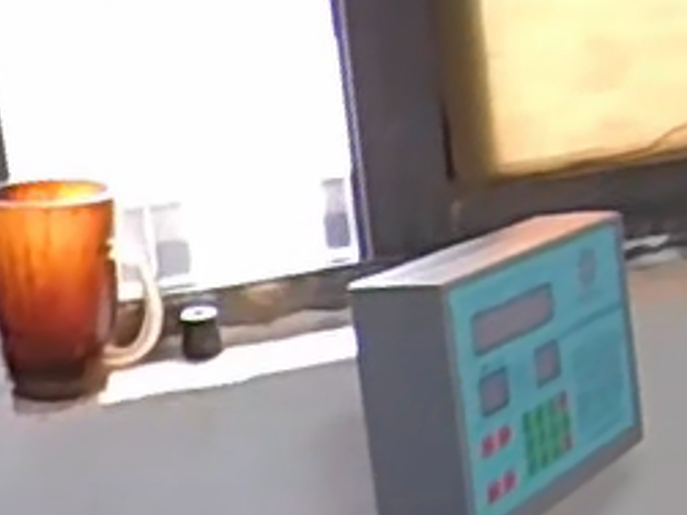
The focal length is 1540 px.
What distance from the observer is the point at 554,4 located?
1.07 metres

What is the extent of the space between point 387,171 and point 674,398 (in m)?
0.26

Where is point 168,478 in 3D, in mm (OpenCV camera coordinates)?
(-101, 128, 907)

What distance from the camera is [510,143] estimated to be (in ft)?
3.56

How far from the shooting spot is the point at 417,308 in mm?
780

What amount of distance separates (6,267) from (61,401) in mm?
93

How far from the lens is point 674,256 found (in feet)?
3.53

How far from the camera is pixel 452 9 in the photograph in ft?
3.43

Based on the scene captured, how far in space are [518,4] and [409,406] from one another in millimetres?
392

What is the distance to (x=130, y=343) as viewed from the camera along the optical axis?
90.1cm

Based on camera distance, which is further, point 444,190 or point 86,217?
point 444,190

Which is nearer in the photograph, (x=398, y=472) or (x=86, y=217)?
(x=398, y=472)

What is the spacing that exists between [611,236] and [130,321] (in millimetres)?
292

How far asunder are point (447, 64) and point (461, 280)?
0.30 metres

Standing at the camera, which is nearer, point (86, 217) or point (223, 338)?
point (86, 217)

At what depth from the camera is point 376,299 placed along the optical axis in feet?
2.59

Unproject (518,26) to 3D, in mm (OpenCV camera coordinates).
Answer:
(124, -163, 1079)

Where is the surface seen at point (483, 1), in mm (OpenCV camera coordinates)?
(98, -179, 1073)

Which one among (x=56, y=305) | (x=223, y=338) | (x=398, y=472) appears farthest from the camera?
(x=223, y=338)

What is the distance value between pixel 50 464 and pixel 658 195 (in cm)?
46.8

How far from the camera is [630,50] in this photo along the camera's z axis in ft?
3.55

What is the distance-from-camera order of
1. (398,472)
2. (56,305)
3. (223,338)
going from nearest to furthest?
(398,472) < (56,305) < (223,338)

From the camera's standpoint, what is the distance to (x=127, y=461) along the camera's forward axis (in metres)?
0.90
